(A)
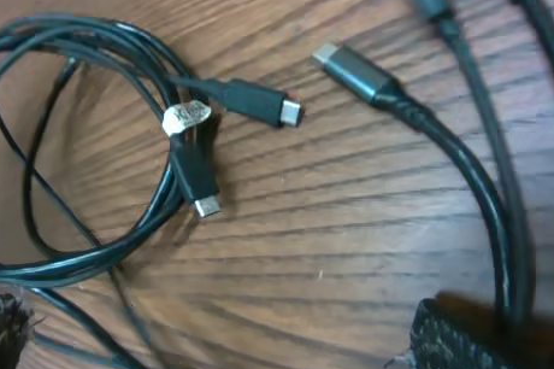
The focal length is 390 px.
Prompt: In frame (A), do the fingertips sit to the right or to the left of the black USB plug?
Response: right

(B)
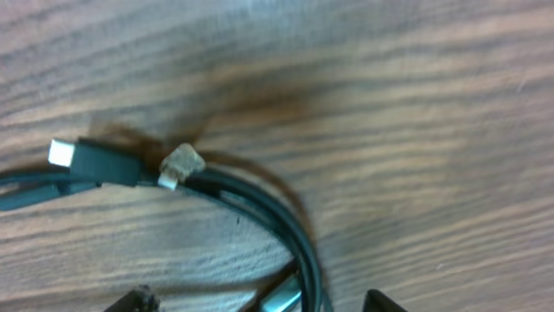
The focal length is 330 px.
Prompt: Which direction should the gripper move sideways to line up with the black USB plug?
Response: left

